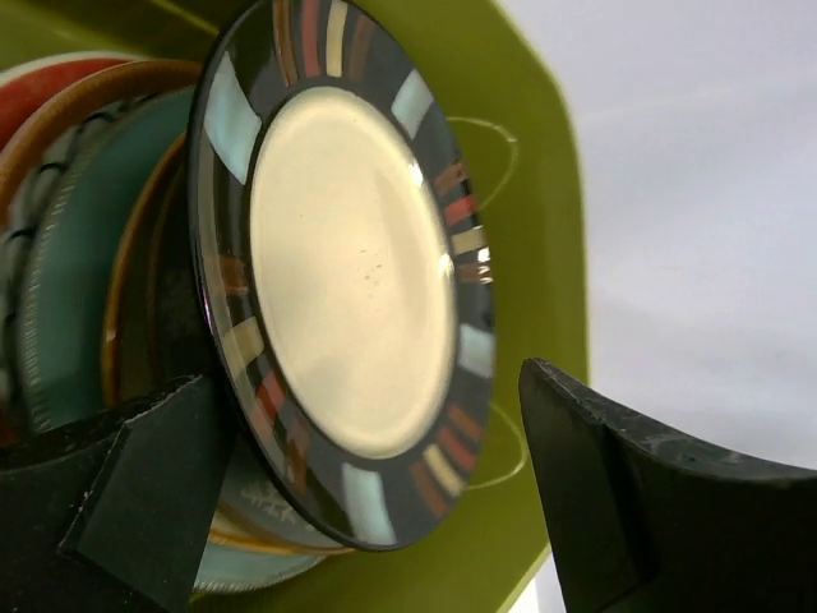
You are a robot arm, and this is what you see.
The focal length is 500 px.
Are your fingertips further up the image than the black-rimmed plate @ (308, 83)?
No.
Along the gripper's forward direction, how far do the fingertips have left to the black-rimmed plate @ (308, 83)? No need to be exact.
That'd be 10 cm.
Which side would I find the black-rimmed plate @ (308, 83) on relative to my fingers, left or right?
Going by the photo, left.
